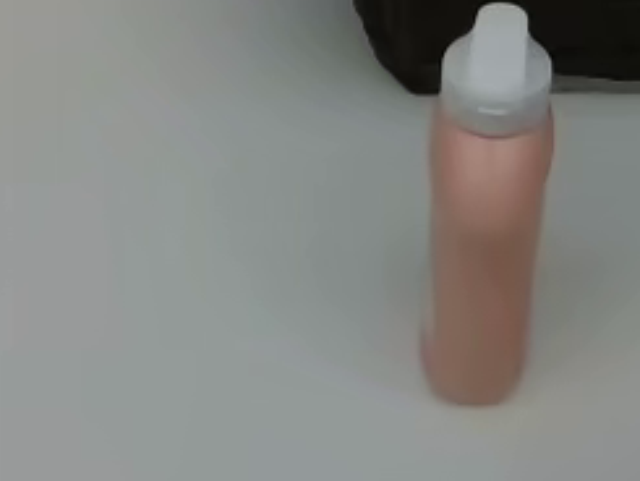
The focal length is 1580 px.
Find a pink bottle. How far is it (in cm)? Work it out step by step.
Pixel: (487, 244)
Edges: (428, 198), (542, 210)
Apparent size = sqrt((542 - 428)**2 + (210 - 198)**2) = 115 px
True size ~ 3.0 cm
Distance = focal length * true size / apparent size = 1580 * 3.0 / 115 = 41.2 cm
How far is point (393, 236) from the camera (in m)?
0.514
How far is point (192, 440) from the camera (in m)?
0.460
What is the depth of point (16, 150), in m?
0.530
